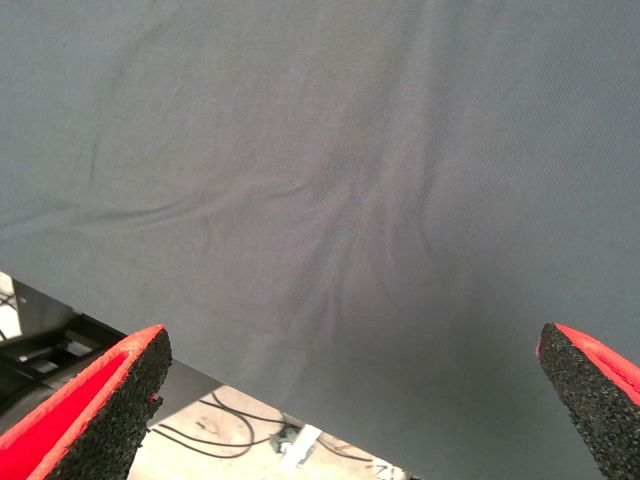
- Is pixel [372, 118] less than 400 millimetres away from where the picture was taken?
- Yes
- Using depth, how far is pixel [173, 124] from pixel [28, 420]? Roughly is fine. Write numbers in words.
- One hundred eighty-one millimetres
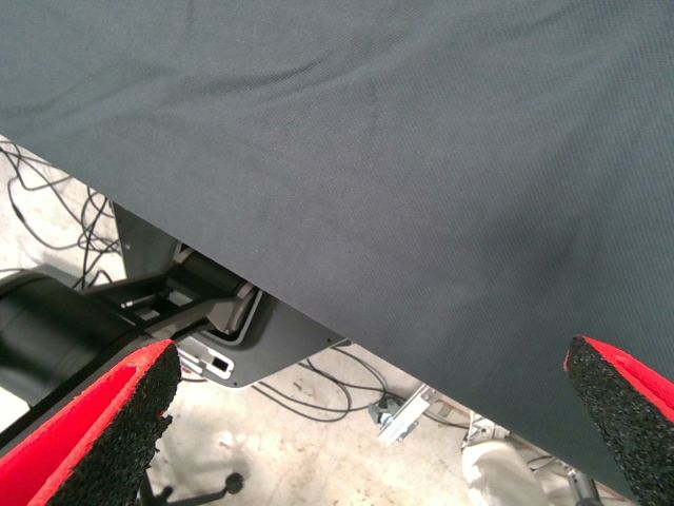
- Is pixel [32, 140] less than 400 millimetres away from where the picture was taken?
- Yes
- Using depth, how far is pixel [230, 35] from pixel [32, 140]? Roughly is fine. Write numbers in words.
- One hundred eleven millimetres
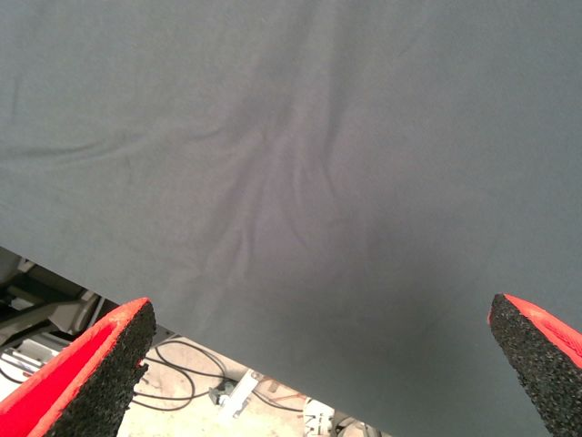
- Is pixel [15, 86] less than 96 millimetres away from where the picture was taken?
- No
- Using depth, how far is pixel [268, 172] from pixel [15, 86]? Roughly is fine. Write numbers in words.
- One hundred fifty-seven millimetres
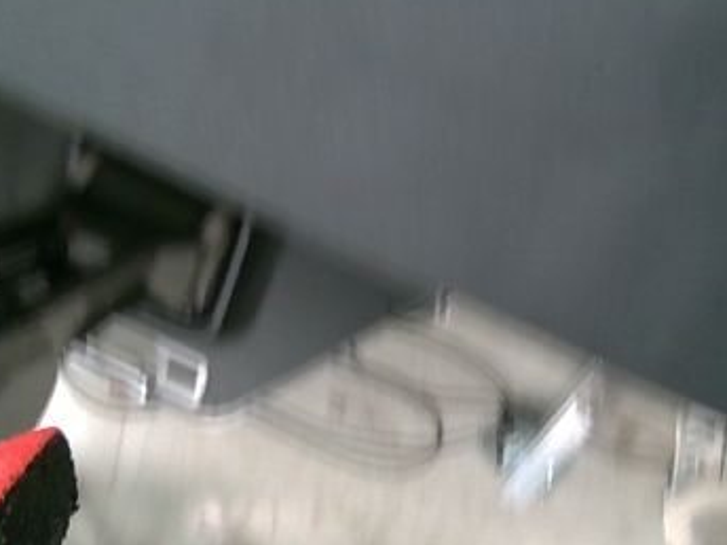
- Is pixel [582, 161] less than 200 millimetres away from where the picture was taken?
- Yes
- Using depth, how far is pixel [364, 453] from pixel [647, 132]? Roughly is fine. Write numbers in words.
- One thousand two hundred sixty-one millimetres
